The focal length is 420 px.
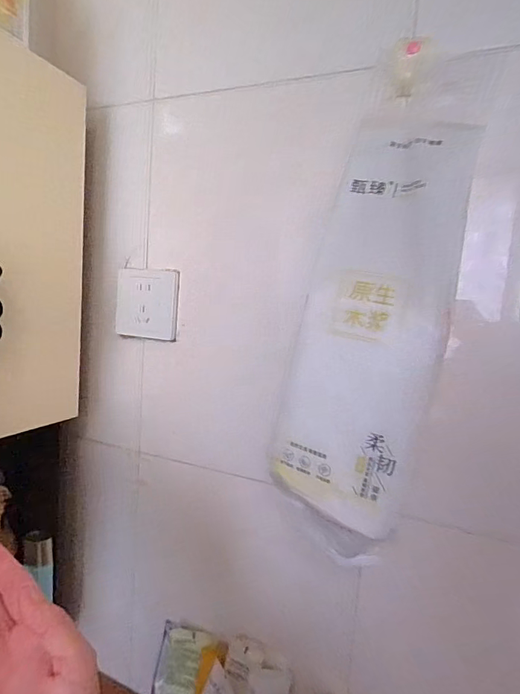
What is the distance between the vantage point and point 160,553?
0.56 metres

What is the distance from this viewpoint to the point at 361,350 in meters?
0.36

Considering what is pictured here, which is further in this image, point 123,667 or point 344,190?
point 123,667

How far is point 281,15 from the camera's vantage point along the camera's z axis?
1.428ft

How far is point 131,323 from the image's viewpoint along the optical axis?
1.767 ft

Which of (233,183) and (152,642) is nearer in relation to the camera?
(233,183)

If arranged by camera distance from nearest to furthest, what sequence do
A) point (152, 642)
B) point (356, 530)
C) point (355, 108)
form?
1. point (356, 530)
2. point (355, 108)
3. point (152, 642)

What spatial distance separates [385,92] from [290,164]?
107mm

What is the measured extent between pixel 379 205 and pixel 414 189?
3.0 centimetres

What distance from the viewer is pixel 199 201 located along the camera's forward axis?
0.49 m

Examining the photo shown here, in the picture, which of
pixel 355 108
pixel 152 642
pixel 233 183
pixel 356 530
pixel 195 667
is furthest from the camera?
pixel 152 642

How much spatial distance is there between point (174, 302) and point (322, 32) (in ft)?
1.07

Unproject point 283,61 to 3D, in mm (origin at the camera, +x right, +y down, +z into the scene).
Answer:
(25, -302, 442)

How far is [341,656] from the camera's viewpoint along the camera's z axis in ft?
1.56

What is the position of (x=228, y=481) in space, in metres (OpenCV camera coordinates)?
(-0.039, 0.166, 0.517)

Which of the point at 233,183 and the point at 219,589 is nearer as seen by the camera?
the point at 233,183

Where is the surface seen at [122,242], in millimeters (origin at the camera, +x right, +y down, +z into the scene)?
(-180, -136, 543)

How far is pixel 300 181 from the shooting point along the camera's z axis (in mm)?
417

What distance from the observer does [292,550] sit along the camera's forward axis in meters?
0.49

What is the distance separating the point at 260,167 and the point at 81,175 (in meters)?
0.22

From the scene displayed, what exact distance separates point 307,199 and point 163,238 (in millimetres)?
203

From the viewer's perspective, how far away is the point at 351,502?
0.36 meters

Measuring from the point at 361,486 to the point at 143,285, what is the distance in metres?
0.35
